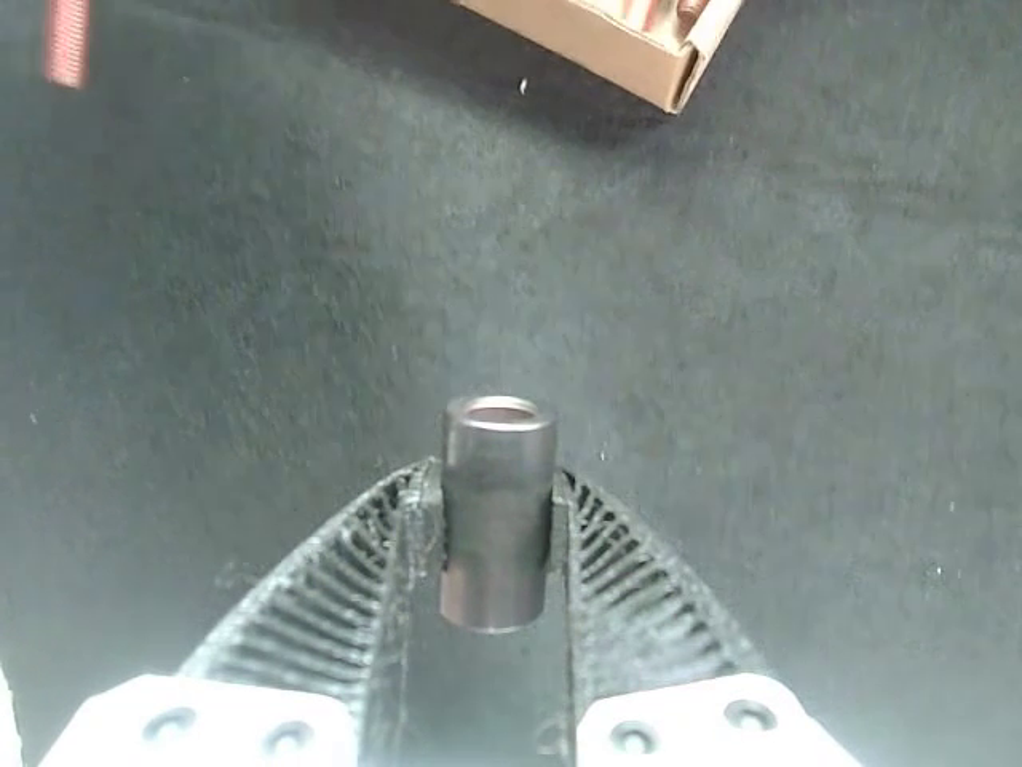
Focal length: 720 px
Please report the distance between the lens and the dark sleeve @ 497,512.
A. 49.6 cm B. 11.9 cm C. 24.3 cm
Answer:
B.
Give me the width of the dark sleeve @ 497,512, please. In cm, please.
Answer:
1.8 cm
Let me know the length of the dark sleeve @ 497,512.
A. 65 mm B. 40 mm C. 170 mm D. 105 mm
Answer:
B.
